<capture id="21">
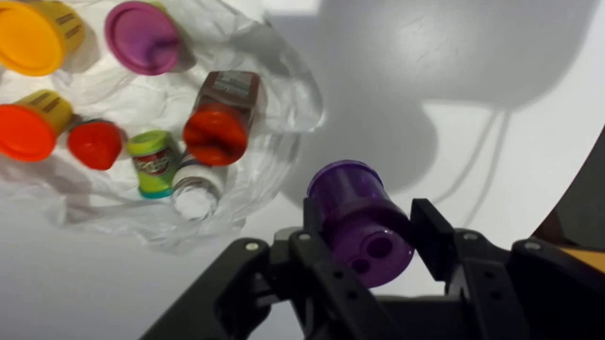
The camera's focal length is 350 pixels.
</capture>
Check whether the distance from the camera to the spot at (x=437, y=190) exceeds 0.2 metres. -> yes
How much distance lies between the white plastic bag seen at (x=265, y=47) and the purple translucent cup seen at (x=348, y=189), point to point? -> 0.155 metres
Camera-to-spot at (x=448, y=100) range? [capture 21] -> 0.349 metres
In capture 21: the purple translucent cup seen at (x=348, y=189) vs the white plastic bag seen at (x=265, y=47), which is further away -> the white plastic bag
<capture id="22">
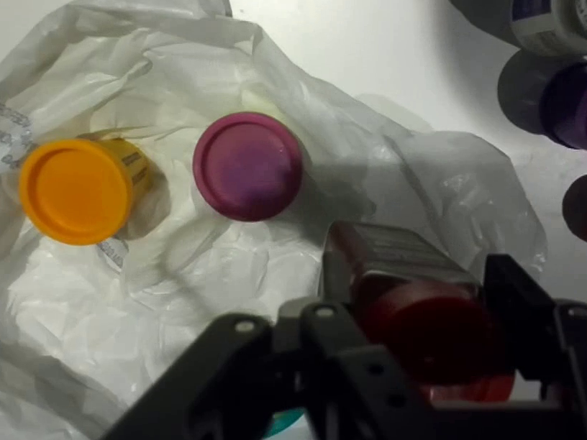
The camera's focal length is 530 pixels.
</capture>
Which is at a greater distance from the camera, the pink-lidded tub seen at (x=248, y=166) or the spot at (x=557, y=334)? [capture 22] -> the pink-lidded tub seen at (x=248, y=166)
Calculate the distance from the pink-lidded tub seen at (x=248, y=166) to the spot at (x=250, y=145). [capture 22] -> 0.010 metres
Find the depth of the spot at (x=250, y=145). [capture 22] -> 0.244 metres
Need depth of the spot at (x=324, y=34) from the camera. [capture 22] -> 0.276 metres
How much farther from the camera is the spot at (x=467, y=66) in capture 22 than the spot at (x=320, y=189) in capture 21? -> 0.093 metres
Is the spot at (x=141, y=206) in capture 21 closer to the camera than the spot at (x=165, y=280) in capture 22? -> no
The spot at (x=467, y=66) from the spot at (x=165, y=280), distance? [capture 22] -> 0.205 metres
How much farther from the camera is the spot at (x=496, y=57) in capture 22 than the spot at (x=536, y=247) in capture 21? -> 0.156 metres
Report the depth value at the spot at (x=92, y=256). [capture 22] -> 0.314 metres
